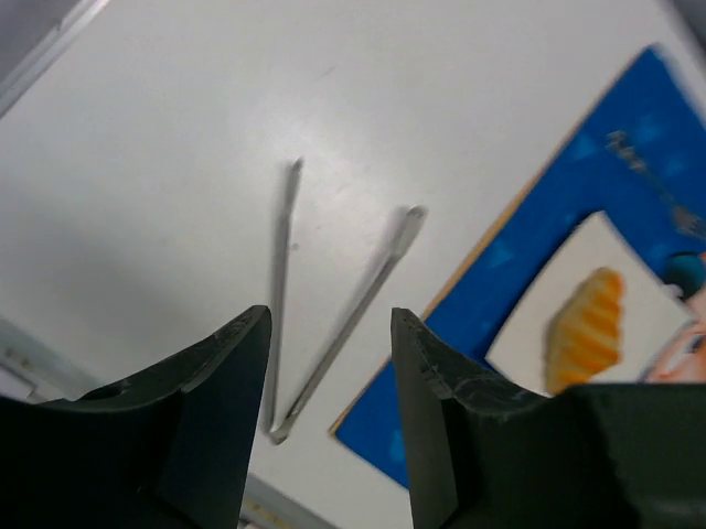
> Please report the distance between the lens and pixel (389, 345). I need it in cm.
45.9 cm
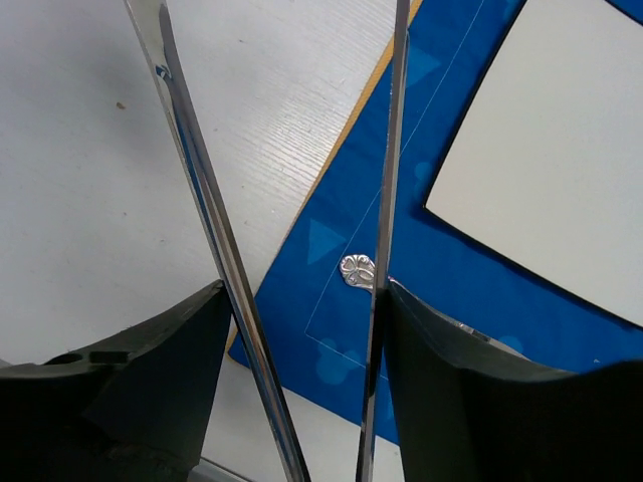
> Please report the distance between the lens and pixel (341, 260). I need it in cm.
30.4 cm
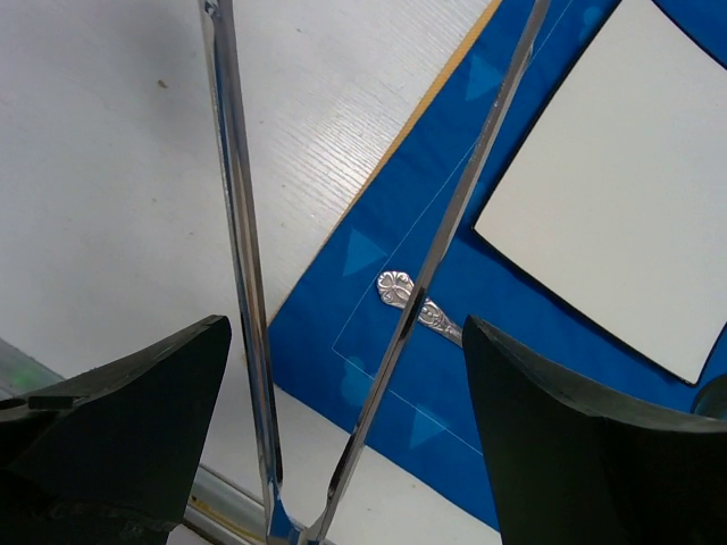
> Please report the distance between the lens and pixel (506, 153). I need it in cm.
32.4 cm
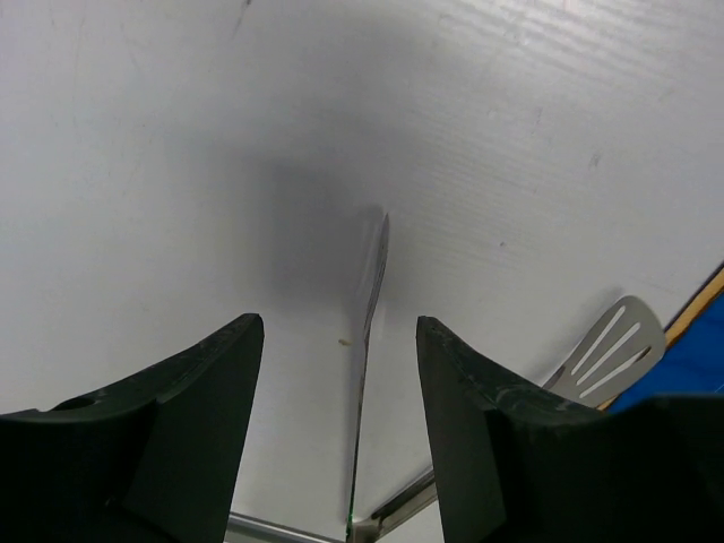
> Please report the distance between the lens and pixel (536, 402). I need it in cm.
7.7 cm
